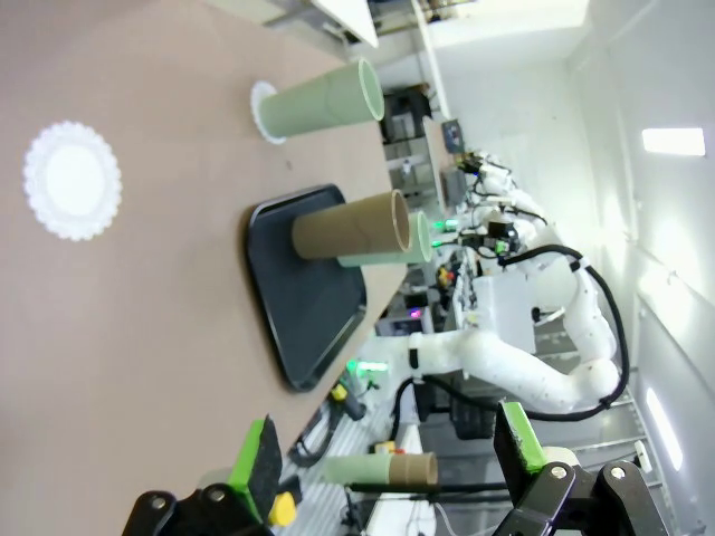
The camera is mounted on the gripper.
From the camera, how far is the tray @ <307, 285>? 61.3 cm
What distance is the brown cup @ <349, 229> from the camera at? 54.4 cm
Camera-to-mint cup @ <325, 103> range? 49.9 cm
